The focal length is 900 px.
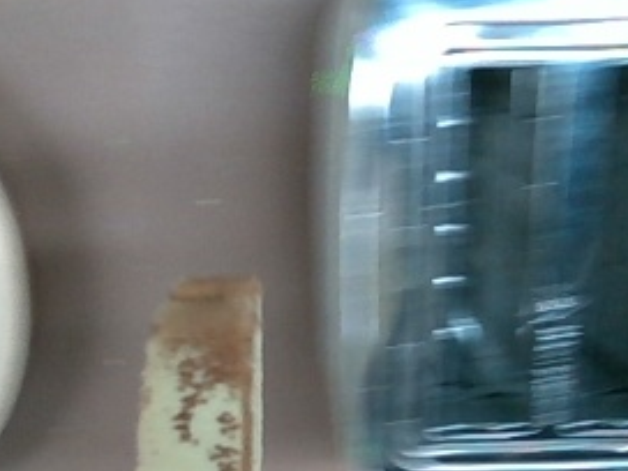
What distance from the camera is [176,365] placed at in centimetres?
14.8

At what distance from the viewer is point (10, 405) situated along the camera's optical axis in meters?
0.520

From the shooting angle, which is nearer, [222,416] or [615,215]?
[222,416]

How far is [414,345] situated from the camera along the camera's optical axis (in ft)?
1.127

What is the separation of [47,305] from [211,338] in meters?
0.383

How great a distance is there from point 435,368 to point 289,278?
0.178 m

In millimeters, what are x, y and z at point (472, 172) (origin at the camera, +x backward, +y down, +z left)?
(-404, -27, -69)

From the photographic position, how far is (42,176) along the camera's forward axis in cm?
49.8

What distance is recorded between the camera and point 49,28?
1.587 feet

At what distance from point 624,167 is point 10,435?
0.373m

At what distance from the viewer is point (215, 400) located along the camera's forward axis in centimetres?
14.3

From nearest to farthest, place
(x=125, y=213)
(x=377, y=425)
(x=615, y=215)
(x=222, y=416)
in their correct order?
(x=222, y=416) < (x=377, y=425) < (x=615, y=215) < (x=125, y=213)

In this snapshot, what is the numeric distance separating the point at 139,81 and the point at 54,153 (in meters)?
0.062

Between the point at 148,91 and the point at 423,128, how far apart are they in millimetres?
215

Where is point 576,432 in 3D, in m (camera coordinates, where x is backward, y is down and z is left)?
(-0.355, 0.079, -0.104)

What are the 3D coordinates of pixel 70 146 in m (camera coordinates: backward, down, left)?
(-0.496, -0.048, 0.135)

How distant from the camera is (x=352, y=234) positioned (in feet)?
1.091

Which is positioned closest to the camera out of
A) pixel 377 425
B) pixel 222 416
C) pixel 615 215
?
pixel 222 416

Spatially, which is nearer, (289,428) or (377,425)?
(377,425)

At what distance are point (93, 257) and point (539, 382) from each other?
266 millimetres

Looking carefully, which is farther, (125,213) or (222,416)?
(125,213)

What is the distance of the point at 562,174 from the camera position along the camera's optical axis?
14.39 inches

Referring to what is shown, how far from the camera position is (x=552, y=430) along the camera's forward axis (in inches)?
13.95
